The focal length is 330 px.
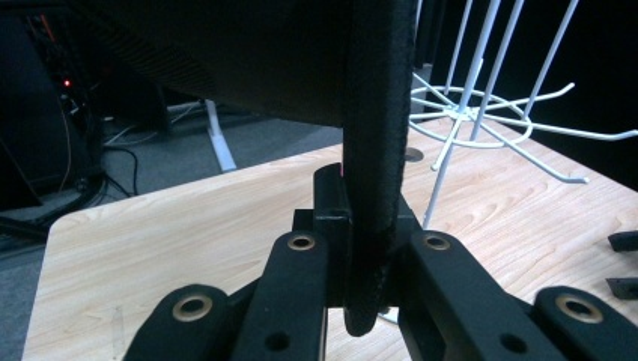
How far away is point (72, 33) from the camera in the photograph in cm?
156.1

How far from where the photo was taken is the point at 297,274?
0.064 m

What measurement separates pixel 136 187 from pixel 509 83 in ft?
4.972

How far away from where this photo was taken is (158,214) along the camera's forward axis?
45.4 centimetres

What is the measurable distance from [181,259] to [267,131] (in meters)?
1.533

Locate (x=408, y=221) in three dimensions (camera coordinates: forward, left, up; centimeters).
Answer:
(8.2, -2.2, -1.0)

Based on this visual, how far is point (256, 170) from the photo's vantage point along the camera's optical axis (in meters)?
0.539

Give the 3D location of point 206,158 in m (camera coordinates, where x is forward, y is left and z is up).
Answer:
(1.636, 0.563, 0.111)

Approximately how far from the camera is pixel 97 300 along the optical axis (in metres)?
0.347

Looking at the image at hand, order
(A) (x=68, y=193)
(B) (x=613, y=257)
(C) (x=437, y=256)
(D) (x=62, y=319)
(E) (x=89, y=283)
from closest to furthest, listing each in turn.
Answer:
1. (C) (x=437, y=256)
2. (D) (x=62, y=319)
3. (E) (x=89, y=283)
4. (B) (x=613, y=257)
5. (A) (x=68, y=193)

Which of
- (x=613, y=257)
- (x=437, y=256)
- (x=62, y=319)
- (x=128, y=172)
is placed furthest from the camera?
(x=128, y=172)

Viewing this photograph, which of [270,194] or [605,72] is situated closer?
[270,194]

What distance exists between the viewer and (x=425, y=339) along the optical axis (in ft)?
0.233

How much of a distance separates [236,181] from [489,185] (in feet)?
1.307

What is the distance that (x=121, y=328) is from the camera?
32.3 centimetres

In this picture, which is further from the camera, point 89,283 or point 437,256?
point 89,283

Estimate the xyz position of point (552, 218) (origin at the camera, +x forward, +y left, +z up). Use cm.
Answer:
(45.4, -32.8, -5.3)

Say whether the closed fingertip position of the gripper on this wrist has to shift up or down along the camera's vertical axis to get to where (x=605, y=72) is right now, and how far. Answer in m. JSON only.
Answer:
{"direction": "up", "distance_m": 0.279}

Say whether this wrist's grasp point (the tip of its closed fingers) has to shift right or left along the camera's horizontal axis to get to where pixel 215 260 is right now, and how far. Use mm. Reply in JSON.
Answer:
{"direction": "left", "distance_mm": 133}

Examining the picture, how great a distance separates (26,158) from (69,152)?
136mm

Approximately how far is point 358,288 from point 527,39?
1130 mm

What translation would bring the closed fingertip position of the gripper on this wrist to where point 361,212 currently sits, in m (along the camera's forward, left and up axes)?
(-0.041, 0.000, 0.000)

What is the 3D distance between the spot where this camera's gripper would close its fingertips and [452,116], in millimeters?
178

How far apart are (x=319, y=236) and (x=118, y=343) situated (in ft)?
1.103

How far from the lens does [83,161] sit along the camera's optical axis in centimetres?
132.7

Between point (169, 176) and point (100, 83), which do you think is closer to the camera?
point (169, 176)

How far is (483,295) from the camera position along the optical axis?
2.32 inches
